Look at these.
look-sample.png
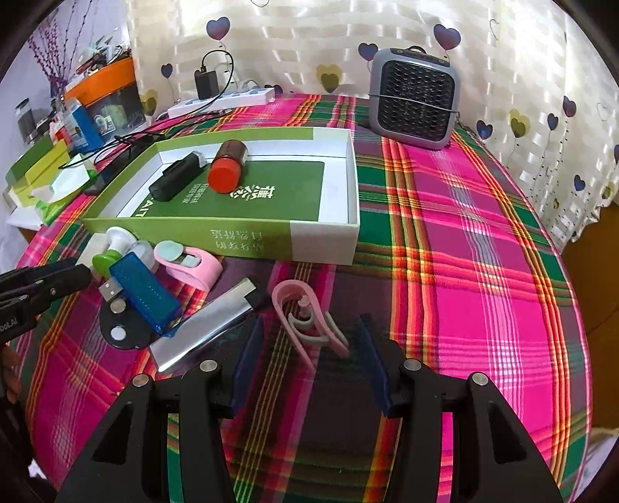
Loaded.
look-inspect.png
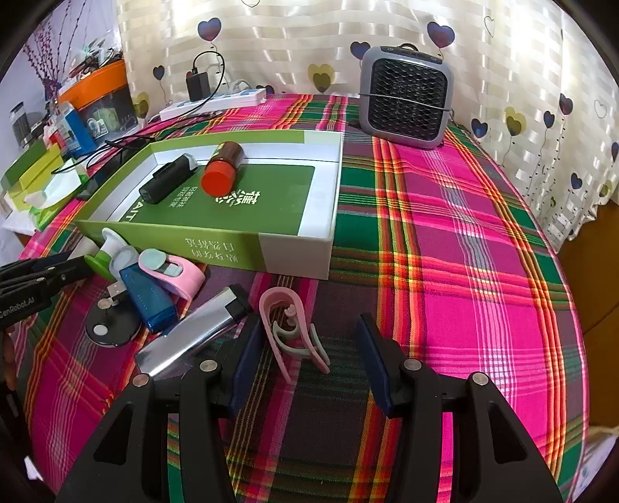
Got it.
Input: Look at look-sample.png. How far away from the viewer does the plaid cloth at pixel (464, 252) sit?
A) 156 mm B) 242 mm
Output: A
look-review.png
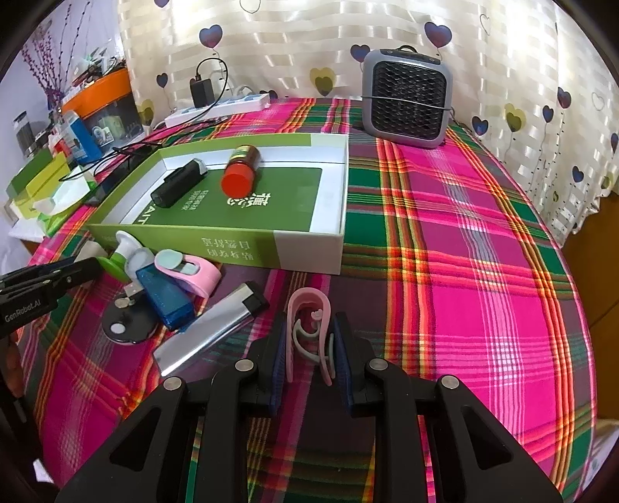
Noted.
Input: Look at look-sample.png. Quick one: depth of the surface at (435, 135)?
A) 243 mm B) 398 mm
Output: A
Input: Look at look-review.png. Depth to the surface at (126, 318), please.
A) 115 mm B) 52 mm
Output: A
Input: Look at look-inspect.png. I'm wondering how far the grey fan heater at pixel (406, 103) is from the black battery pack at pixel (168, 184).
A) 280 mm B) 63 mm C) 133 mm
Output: A
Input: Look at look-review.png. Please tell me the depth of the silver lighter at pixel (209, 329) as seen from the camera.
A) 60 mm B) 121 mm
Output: B
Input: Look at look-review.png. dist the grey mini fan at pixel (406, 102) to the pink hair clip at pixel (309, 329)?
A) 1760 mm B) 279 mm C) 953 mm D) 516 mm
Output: B
